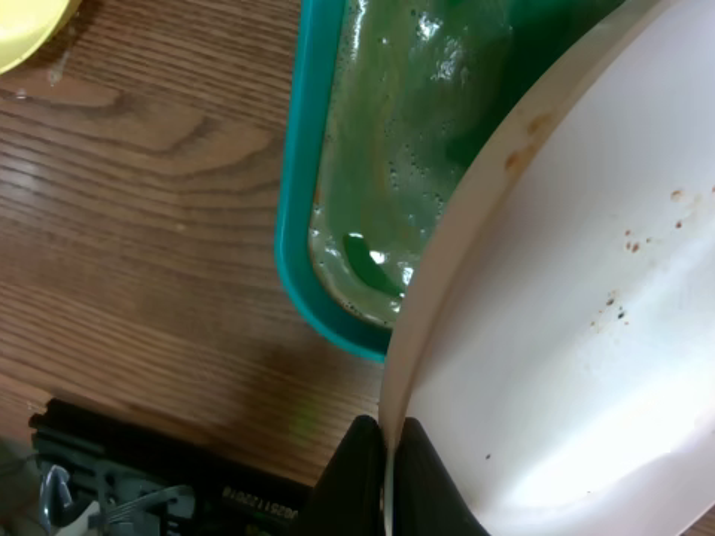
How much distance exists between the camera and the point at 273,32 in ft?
0.59

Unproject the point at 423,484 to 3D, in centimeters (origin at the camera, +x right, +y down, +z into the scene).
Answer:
(0.9, 3.0, 6.5)

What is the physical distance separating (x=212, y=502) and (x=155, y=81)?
0.22 meters

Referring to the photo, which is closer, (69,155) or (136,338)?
(69,155)

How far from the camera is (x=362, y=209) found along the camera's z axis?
0.647ft

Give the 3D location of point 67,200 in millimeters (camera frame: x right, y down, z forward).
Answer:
(-138, -32, 239)

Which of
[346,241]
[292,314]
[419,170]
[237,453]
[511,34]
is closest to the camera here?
[511,34]

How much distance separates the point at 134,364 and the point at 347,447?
23.6 cm

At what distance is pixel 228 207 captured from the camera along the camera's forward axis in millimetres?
217

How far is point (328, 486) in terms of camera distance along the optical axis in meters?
0.07

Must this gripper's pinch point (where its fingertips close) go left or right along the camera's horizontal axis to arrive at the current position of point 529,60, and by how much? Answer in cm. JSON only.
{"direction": "right", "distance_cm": 5.3}

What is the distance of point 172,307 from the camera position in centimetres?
25.2

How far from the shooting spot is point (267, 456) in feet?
0.93

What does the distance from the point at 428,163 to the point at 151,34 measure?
0.389 feet

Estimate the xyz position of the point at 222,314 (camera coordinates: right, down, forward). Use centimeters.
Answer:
(-6.7, 2.3, 24.5)

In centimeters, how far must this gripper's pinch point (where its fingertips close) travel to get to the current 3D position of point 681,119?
9.7

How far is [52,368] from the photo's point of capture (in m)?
0.30

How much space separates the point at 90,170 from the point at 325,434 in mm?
175

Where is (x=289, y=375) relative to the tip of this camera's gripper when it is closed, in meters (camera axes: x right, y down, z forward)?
(-0.039, 0.022, 0.157)

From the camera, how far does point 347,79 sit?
0.18 meters

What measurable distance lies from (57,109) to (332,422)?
0.644 feet

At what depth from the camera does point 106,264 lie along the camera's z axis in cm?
25.0

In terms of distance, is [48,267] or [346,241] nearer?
[346,241]

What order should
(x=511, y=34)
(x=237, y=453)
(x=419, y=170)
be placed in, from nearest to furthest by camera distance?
(x=511, y=34) < (x=419, y=170) < (x=237, y=453)

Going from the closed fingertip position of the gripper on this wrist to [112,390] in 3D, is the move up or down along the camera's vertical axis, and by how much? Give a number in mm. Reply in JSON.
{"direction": "down", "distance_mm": 39}

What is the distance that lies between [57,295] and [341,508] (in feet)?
0.87

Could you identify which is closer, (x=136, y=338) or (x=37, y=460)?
(x=136, y=338)
